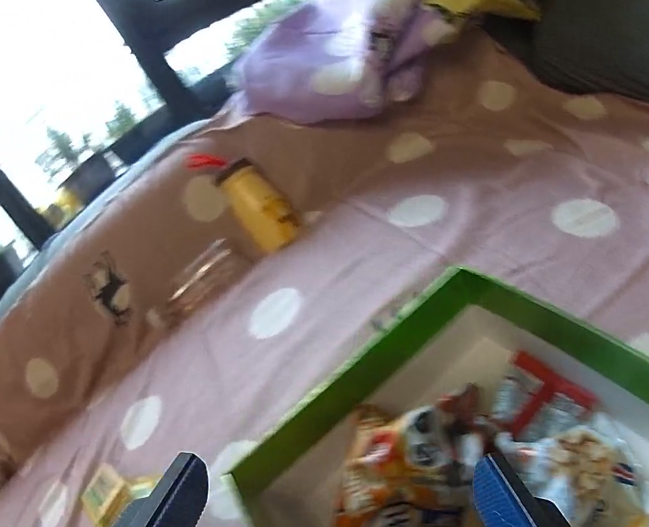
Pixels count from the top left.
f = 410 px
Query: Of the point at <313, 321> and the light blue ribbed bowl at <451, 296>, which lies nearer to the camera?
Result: Not visible
